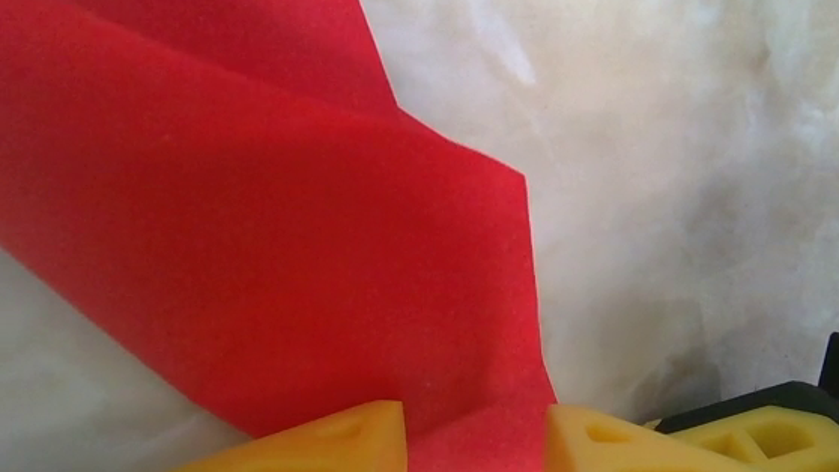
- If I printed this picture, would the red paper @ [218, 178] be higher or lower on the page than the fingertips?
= higher
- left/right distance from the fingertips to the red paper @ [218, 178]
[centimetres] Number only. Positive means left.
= 3.4
